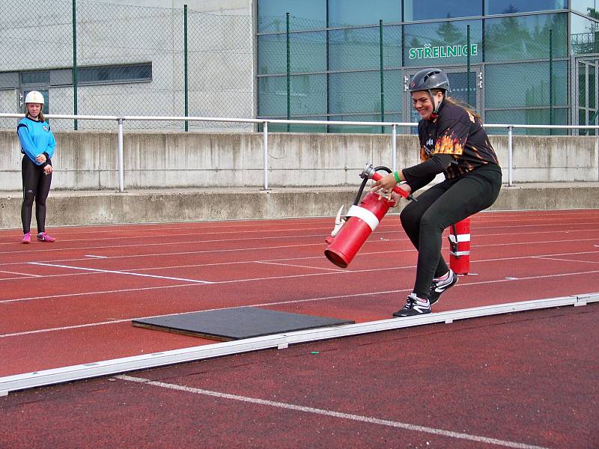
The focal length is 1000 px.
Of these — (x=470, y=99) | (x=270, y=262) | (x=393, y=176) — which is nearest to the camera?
(x=393, y=176)

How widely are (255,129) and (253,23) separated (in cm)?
900

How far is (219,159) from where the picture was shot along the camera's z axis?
19422mm

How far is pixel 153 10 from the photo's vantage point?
30844 mm

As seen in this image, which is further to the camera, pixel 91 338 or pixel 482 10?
pixel 482 10

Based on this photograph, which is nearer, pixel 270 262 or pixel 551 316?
pixel 551 316

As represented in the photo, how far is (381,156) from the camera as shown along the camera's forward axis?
20.7 meters

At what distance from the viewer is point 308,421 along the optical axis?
4203 mm

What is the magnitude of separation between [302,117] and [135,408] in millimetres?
24139

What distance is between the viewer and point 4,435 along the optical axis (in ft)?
13.2

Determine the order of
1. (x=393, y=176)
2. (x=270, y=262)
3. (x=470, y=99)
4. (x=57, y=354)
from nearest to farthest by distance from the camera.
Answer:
(x=57, y=354) < (x=393, y=176) < (x=270, y=262) < (x=470, y=99)

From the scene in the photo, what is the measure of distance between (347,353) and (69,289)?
3.66 meters

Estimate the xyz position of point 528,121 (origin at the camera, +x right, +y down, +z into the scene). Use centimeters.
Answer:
(621, -279, 2709)

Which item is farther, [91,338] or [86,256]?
[86,256]

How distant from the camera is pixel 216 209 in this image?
706 inches

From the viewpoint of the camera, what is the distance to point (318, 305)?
7570mm

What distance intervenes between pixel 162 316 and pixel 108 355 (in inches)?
49.2

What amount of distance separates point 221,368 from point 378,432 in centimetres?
143

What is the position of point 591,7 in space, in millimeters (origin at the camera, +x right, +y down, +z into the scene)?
(8444, -6282, 28906)

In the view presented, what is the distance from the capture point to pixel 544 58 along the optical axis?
27.4m

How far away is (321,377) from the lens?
5039 millimetres

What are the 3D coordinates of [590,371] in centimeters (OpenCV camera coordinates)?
(150, 76, 518)

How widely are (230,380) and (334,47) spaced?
996 inches
